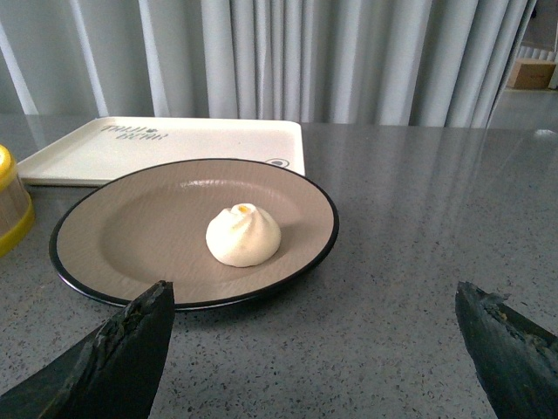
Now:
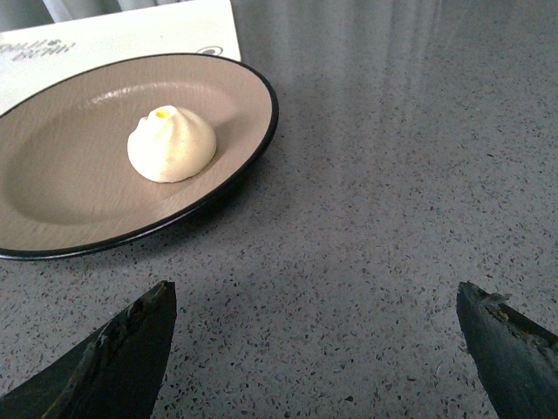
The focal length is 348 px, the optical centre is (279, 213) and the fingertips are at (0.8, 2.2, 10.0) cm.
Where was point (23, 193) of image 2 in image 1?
[111, 248]
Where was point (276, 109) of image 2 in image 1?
[337, 223]
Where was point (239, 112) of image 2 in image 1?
[303, 219]
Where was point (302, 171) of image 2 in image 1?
[347, 281]
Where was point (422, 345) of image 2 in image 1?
out of view
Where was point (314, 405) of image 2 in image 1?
out of view
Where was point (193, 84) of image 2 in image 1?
[265, 188]
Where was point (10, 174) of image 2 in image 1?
[104, 229]
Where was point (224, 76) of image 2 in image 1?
[293, 187]
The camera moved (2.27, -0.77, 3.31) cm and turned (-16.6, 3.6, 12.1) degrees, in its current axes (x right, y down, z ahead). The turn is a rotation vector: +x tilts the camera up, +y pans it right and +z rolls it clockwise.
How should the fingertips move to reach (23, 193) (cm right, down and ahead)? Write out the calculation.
In image 1: (111, 248)
Lens distortion: small
With the camera's turn undone = (111, 248) rotated by (16.6, -3.6, -12.1) degrees = (84, 185)
Shift in x = 84 - 23 = 61 px
Pixels from centre = 84 - 279 = -195 px
Depth = (focal length · move right - pixels from centre · move ahead) / shift = (348 · 2.27 - (-195) · 3.31) / 61 = (789.96 - (-645.45)) / 61 = 1435.41 / 61 = 23.5 cm
Right of the camera ≈ -17.5 cm
Down from the camera ≈ -1.4 cm
From the fingertips = (right, down, depth) - fingertips = (-17.5, -1.4, 23.5) - (0.8, 2.2, 10.0) = (-18.3, -3.6, 13.5) cm
Between the fingers? no
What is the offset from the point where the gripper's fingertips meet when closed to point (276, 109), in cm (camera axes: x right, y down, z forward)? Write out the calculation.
In image 1: (337, 223)
Lens distortion: small
With the camera's turn undone = (337, 223) rotated by (16.6, -3.6, -12.1) degrees = (306, 110)
Shift in x = 306 - 276 = 30 px
Pixels from centre = 306 - 279 = 27 px
Depth = (focal length · move right - pixels from centre · move ahead) / shift = (348 · 2.27 - 27 · 3.31) / 30 = (789.96 - 89.37) / 30 = 700.59 / 30 = 23.4 cm
Right of the camera = (x - centre x) · depth / focal length = (276 - 279) · 23.4 / 348 = -0.2 cm
Down from the camera = (y - centre y) · depth / focal length = (109 - 213) · 23.4 / 348 = -7.0 cm
From the fingertips = (right, down, depth) - fingertips = (-0.2, -7.0, 23.4) - (0.8, 2.2, 10.0) = (-1.0, -9.2, 13.4) cm
Between the fingers? no
